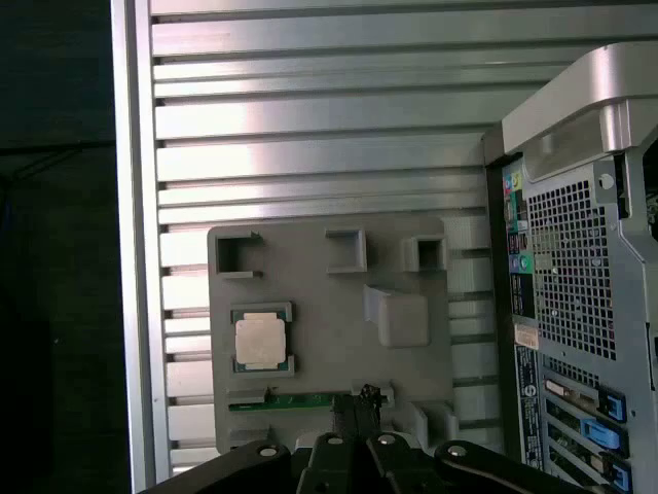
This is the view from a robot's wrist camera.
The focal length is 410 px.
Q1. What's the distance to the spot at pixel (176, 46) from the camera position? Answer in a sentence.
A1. Seen from the camera, the spot at pixel (176, 46) lies at a depth of 0.383 m.

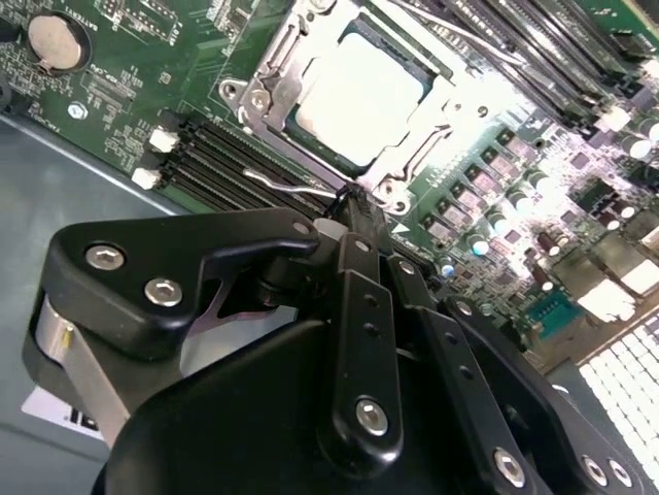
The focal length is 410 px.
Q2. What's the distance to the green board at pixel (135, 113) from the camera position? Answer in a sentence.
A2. Seen from the camera, the green board at pixel (135, 113) lies at a depth of 0.183 m.

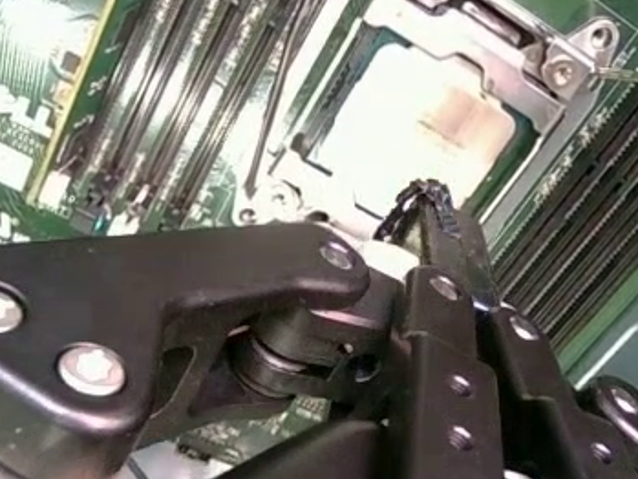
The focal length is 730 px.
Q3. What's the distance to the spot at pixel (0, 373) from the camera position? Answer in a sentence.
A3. Seen from the camera, the spot at pixel (0, 373) lies at a depth of 0.070 m.

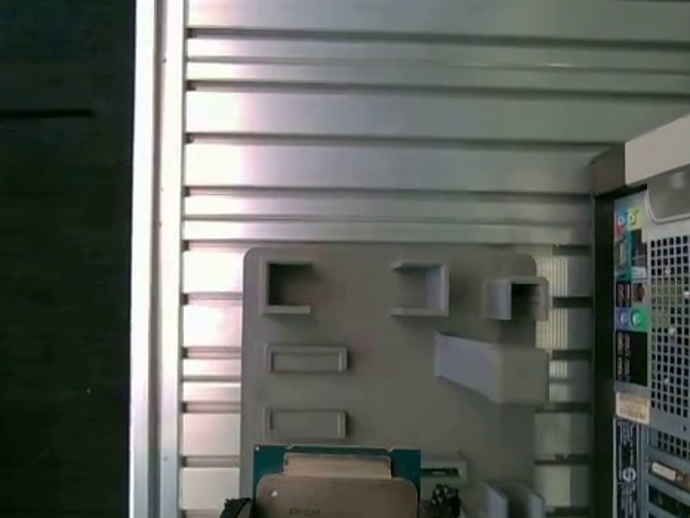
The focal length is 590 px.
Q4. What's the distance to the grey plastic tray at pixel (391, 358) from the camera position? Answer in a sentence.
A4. Seen from the camera, the grey plastic tray at pixel (391, 358) lies at a depth of 0.430 m.

